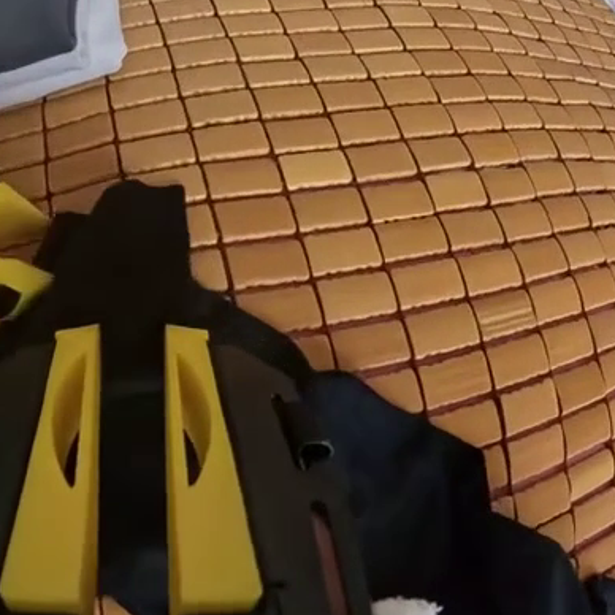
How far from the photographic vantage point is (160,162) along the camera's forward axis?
0.193 m

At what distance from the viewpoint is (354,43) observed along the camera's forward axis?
0.809 feet

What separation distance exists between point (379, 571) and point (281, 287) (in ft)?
0.395

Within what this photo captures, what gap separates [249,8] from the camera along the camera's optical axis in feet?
0.785

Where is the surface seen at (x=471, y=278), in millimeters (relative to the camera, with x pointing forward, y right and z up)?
(213, 78, 14)

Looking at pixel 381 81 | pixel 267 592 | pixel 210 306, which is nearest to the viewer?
pixel 267 592

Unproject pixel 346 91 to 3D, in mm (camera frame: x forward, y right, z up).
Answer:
(231, 27, 113)

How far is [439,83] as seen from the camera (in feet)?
0.822

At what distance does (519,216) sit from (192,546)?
9.08 inches

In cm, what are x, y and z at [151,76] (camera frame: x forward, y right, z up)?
(20.8, -7.3, 12.3)

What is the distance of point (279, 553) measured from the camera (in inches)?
2.56

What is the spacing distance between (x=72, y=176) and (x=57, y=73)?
0.183ft

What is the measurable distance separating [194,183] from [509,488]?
0.641 feet

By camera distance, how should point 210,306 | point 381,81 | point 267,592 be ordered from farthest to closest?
point 381,81, point 210,306, point 267,592

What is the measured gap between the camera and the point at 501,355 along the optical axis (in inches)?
8.10

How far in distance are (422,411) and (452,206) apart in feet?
0.325

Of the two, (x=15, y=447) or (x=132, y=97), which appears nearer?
(x=15, y=447)

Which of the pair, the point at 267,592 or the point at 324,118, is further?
the point at 324,118

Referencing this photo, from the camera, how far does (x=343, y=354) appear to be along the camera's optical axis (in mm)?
187

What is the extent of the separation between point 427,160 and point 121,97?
158 millimetres

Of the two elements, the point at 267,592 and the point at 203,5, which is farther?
the point at 203,5

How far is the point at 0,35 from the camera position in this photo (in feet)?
0.506

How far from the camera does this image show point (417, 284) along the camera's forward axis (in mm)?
204
